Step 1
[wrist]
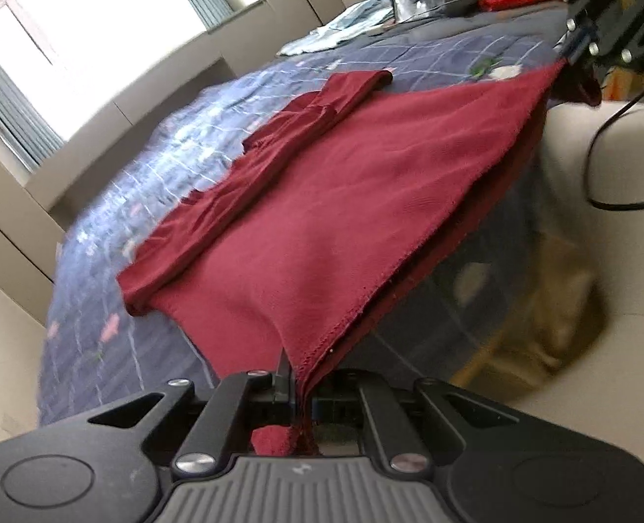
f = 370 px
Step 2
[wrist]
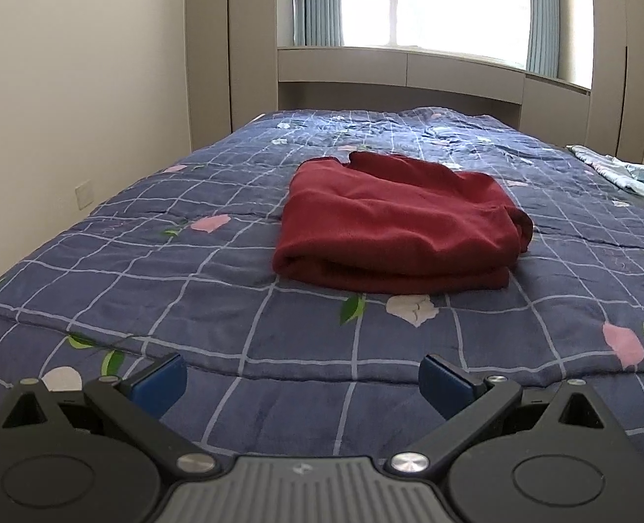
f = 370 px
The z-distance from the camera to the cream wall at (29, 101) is 0.9 m.
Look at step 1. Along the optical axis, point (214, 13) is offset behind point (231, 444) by 2.1 m.
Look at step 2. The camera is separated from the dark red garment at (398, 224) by 0.3 m.
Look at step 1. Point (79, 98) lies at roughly 2.0 m from the camera.
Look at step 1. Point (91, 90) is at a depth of 2.0 m.
